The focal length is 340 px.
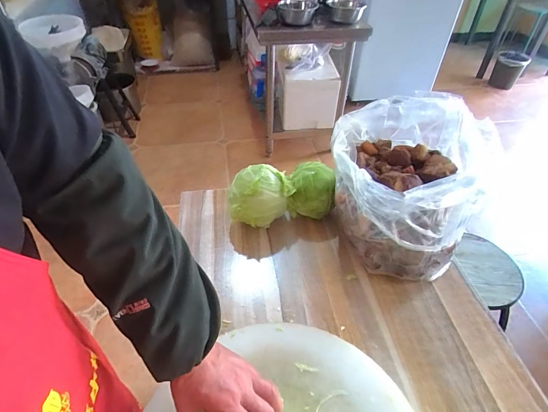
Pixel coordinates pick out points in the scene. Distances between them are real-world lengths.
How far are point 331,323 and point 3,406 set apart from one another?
0.513m

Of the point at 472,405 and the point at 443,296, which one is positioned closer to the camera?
the point at 472,405

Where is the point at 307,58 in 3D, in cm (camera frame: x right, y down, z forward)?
(20.1, -87.5, 202.5)

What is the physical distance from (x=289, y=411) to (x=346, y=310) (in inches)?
8.45

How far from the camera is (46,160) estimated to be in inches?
10.97

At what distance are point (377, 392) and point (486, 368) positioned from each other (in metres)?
0.211

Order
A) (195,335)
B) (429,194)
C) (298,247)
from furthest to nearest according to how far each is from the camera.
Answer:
(298,247) > (429,194) > (195,335)

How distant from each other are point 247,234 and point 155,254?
0.444 m

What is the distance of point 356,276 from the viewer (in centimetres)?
70.2

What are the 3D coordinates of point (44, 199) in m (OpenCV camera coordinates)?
(-0.196, -0.006, 0.292)

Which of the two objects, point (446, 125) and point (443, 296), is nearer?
point (443, 296)

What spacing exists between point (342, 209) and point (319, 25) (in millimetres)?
1517

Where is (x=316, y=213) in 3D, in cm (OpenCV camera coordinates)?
(9.9, 1.8, 79.6)

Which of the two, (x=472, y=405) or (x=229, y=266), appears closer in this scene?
(x=472, y=405)

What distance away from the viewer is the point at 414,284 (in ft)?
2.281

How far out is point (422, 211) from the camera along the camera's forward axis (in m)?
0.591

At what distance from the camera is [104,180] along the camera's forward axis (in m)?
0.307

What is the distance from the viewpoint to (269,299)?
0.666 meters

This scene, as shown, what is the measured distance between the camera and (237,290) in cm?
67.9

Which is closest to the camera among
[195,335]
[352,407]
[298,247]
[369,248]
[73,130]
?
[73,130]

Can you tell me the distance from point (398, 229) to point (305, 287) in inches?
8.39

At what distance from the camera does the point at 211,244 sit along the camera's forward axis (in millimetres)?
760

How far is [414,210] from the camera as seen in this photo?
577 mm
